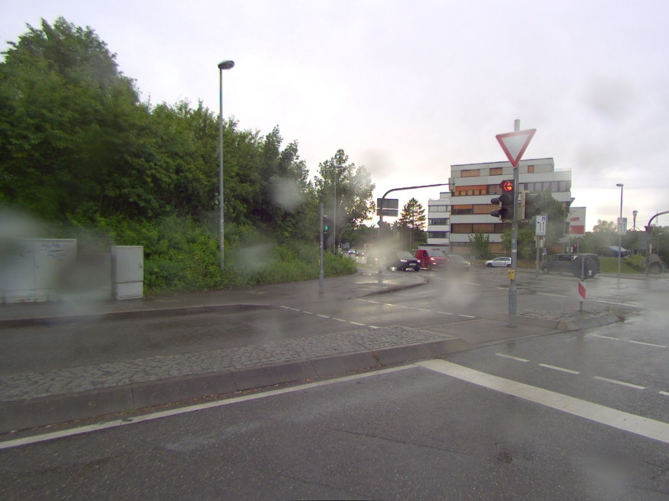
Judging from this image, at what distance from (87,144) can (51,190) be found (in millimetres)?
1806

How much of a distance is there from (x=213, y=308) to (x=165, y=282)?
364cm

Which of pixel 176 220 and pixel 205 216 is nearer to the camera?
pixel 176 220

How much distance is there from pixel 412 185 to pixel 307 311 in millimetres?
21730

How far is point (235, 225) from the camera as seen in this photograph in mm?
20600

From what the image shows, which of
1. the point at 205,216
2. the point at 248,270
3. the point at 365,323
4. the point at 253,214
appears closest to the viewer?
the point at 365,323

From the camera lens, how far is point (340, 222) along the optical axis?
47.0 m

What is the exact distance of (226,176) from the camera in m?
19.0

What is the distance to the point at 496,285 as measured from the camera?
1933 cm

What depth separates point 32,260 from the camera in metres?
10.4

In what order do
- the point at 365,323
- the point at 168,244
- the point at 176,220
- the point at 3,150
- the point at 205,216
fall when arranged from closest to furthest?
1. the point at 365,323
2. the point at 3,150
3. the point at 168,244
4. the point at 176,220
5. the point at 205,216

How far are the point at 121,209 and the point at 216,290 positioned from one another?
218 inches

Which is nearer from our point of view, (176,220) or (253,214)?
(176,220)

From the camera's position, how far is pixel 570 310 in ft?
34.1

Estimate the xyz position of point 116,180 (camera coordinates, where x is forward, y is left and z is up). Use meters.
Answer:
(14.32, 7.51, 2.31)

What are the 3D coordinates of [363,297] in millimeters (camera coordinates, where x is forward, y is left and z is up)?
(13604, -954, -1493)

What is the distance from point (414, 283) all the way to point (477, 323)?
1033 centimetres

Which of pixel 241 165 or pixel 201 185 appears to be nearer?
pixel 201 185

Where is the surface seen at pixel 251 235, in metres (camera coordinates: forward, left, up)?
(19.73, 3.96, 0.69)

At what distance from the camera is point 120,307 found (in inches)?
368

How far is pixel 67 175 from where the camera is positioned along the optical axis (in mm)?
13421

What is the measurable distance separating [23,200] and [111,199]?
11.2ft

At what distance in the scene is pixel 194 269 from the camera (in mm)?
14251
